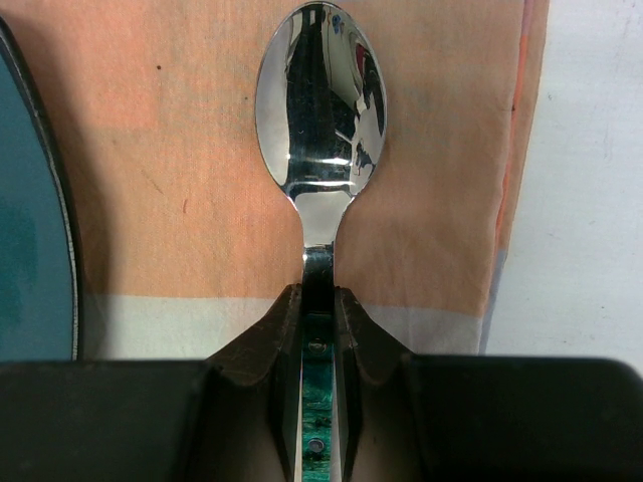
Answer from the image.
Distance from camera: which is greater, the spot at <530, 139> or the spoon at <319, 111>? Answer: the spot at <530, 139>
How much farther from the camera is the spot at <131, 288> than the spot at <210, 402>? (in centimeters) Answer: around 11.0 centimetres
How far apart are the spoon at <319, 111> and the spot at <445, 32> in real space, point to point? (in centimeters) Answer: around 5.3 centimetres
Find the depth of the spot at <195, 52>. (in centimeters) Answer: around 13.0 centimetres
How far does the spot at <445, 32> lie from the point of view of this shot? (in centimeters) Answer: around 13.0 centimetres
Is the spot at <71, 176> in excess of 22 centimetres from the lens? Answer: no
